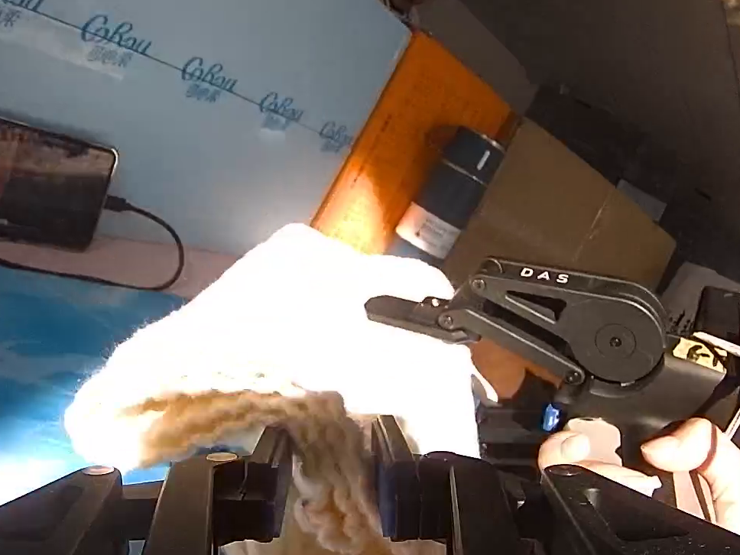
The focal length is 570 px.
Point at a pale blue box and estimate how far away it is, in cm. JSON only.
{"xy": [90, 20], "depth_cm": 29.3}
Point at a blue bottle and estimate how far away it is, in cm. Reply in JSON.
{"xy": [448, 196], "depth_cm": 59.4}
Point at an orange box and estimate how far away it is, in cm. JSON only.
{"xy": [433, 132], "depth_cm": 60.7}
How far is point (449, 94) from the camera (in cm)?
59.7
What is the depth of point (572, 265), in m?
0.753
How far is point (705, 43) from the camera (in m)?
2.721
